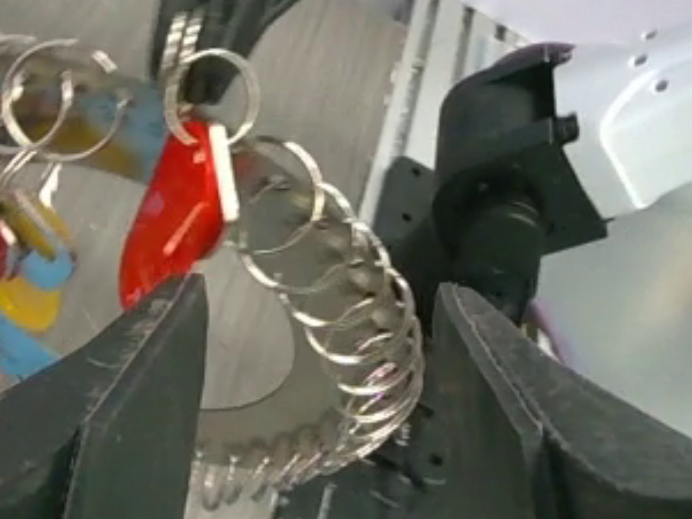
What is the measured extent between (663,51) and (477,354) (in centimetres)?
28.3

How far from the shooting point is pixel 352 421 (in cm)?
20.6

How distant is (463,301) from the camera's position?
131 millimetres

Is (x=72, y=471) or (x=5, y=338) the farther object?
(x=5, y=338)

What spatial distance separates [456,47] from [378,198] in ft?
0.646

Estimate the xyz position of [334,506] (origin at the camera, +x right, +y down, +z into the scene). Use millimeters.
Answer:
(-5, 108, 404)

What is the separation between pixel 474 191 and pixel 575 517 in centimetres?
32.6

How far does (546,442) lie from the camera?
8.2 cm

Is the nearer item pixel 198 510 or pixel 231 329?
pixel 198 510

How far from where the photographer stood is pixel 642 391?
0.542m

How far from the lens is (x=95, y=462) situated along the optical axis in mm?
79

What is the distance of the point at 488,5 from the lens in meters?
0.705

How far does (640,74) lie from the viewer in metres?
0.350

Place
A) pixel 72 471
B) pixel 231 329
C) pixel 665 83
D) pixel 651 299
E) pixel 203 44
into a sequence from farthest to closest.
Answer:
pixel 651 299, pixel 231 329, pixel 665 83, pixel 203 44, pixel 72 471

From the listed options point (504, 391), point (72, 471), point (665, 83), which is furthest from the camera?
point (665, 83)

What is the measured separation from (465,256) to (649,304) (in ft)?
0.816

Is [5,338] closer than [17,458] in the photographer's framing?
No

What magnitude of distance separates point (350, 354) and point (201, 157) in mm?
55

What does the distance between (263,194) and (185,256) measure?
0.018m

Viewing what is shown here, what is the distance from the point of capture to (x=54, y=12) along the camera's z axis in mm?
491

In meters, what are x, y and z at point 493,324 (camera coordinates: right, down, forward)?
(0.019, 0.008, 0.120)

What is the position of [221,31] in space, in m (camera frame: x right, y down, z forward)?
(-0.022, -0.041, 0.158)

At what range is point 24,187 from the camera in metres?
0.174
